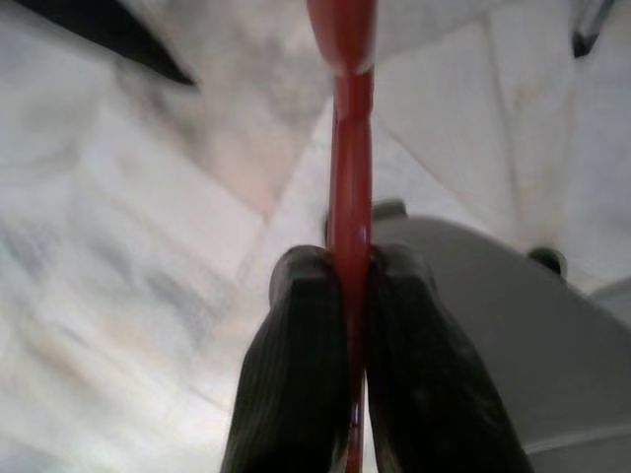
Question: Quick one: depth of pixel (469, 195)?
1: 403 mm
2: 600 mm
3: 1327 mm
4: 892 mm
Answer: 2

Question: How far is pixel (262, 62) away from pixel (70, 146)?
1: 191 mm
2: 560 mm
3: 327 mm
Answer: 3

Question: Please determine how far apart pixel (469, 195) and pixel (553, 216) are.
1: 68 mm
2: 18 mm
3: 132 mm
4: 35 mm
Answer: 3

